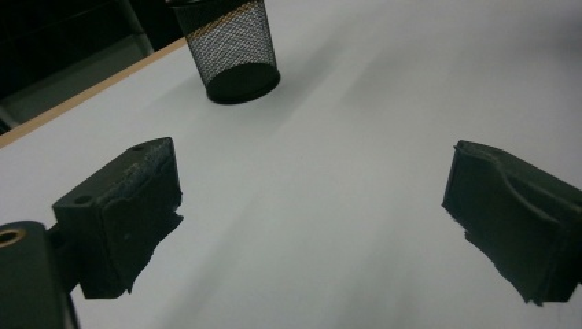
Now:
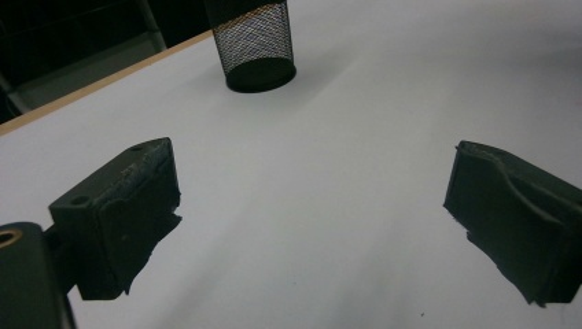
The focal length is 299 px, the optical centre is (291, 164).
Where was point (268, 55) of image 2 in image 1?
[250, 61]
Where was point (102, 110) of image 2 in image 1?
[76, 130]
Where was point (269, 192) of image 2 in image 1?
[254, 221]
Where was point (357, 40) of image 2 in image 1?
[345, 36]
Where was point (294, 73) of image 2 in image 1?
[278, 79]
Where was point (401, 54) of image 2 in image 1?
[392, 50]
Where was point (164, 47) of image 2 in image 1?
[151, 50]
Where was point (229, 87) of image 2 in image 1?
[210, 98]
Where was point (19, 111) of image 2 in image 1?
[8, 126]
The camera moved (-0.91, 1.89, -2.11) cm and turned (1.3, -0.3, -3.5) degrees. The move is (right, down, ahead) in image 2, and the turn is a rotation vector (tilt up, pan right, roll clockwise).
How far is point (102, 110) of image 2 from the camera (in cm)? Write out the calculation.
Match in image 1: (76, 130)
Lens distortion: small
Corrected for the turn = (76, 130) rotated by (-1.3, 0.3, 3.5) degrees = (81, 124)
Shift in x = 81 − 102 = -21 px
Pixels from centre = 81 − 291 = -210 px
Depth = (focal length × move right − pixels from centre × move ahead) ÷ shift = (299 × (-0.91) − (-210) × (-2.11)) ÷ (-21) = (-272.09 − 443.1) ÷ (-21) = -715.19 ÷ (-21) = 34.1 cm
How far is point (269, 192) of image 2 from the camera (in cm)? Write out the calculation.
Match in image 1: (254, 221)
Lens distortion: small
Corrected for the turn = (254, 221) rotated by (-1.3, 0.3, 3.5) degrees = (252, 226)
Shift in y = 226 − 192 = 34 px
Pixels from centre = 226 − 164 = 62 px
Depth = (focal length × move down − pixels from centre × move ahead) ÷ shift = (299 × 1.89 − 62 × (-2.11)) ÷ 34 = (565.11 − (-130.82)) ÷ 34 = 695.93 ÷ 34 = 20.5 cm
